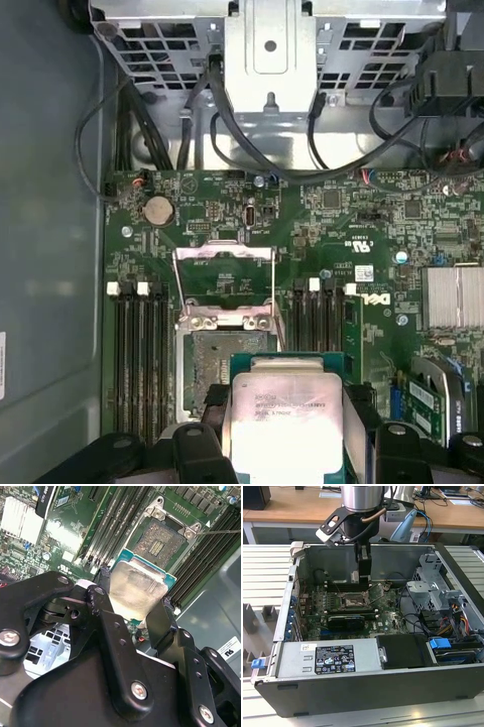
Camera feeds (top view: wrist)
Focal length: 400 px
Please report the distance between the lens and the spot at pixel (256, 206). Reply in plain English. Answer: The distance between the lens and the spot at pixel (256, 206) is 28.6cm.
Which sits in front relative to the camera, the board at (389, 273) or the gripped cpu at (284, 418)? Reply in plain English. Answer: Depth-wise, of the board at (389, 273) and the gripped cpu at (284, 418), the nearer is the gripped cpu.
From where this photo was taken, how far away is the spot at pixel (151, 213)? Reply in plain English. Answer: Judging by eye, the spot at pixel (151, 213) is 28.5cm from the camera.
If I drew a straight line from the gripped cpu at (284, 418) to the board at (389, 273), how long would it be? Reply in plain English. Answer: The real-world distance between the gripped cpu at (284, 418) and the board at (389, 273) is approximately 16.0cm.
